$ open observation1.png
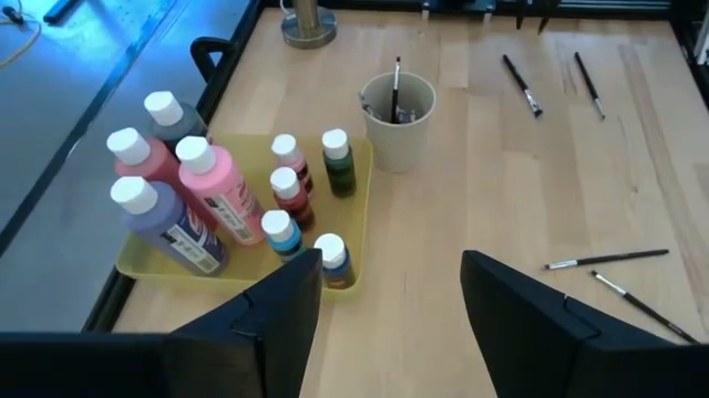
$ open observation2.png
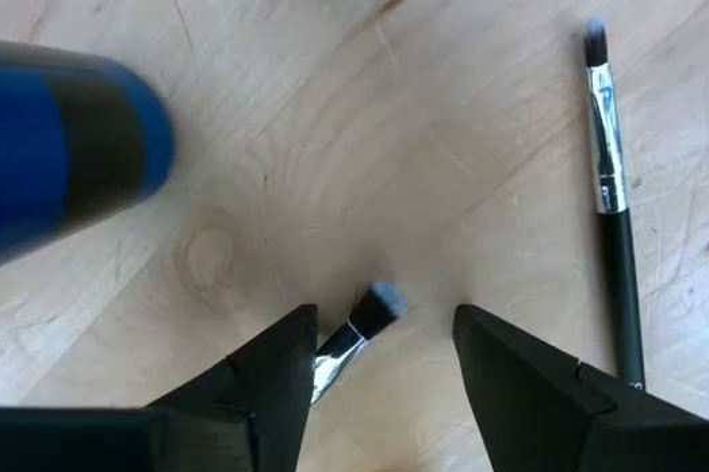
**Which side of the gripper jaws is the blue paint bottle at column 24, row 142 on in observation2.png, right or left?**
Left

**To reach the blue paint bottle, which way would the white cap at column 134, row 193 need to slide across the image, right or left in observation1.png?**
Right

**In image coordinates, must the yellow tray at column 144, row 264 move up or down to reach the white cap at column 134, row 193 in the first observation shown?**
Up

